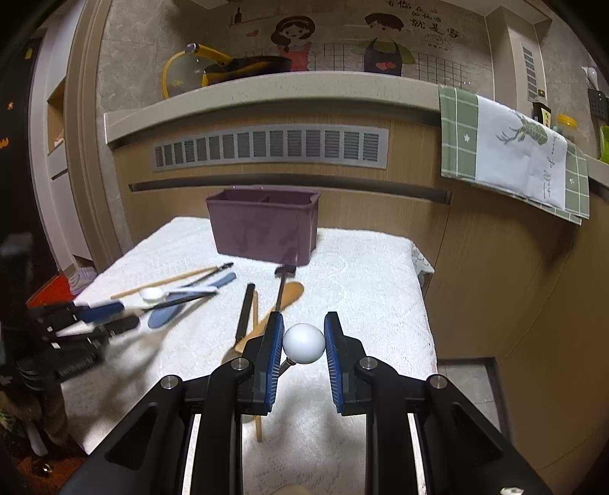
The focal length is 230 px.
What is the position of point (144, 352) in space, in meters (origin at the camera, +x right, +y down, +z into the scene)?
(-0.195, 0.116, 0.222)

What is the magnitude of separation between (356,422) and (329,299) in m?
0.174

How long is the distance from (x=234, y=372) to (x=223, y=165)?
50.8 centimetres

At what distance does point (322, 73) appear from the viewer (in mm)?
328

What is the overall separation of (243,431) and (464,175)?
1.632ft

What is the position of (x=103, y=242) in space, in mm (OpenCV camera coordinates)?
(-645, -52, 550)

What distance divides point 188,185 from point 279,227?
34.9 cm

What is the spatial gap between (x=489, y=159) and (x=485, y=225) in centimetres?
16.2

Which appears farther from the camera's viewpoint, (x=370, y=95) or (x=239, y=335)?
(x=370, y=95)

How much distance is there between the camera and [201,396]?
0.066 m

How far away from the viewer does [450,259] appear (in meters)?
0.473

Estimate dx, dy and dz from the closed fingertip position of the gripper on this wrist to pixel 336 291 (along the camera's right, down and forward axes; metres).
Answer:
(0.047, 0.010, 0.201)

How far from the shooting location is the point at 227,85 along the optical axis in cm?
36.6

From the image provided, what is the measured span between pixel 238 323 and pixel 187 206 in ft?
1.405

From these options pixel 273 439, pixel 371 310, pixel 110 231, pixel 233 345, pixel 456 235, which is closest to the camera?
pixel 273 439

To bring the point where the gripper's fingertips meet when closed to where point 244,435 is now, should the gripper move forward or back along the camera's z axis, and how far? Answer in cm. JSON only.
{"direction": "forward", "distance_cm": 2.9}

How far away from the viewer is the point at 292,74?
1.108 ft

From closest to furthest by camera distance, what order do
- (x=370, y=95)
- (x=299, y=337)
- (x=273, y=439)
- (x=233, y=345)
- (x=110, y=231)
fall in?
(x=299, y=337) → (x=273, y=439) → (x=233, y=345) → (x=370, y=95) → (x=110, y=231)

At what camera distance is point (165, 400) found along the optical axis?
57 mm

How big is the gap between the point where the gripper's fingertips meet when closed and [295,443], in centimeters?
12.4

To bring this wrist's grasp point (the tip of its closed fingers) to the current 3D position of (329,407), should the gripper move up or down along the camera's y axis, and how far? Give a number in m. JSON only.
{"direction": "down", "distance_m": 0.102}

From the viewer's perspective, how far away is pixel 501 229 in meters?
0.402

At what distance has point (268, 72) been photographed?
562mm

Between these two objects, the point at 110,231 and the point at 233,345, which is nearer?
the point at 233,345

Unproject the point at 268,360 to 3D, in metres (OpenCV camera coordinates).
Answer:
(-0.013, 0.040, 0.084)

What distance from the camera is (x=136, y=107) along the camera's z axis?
539mm
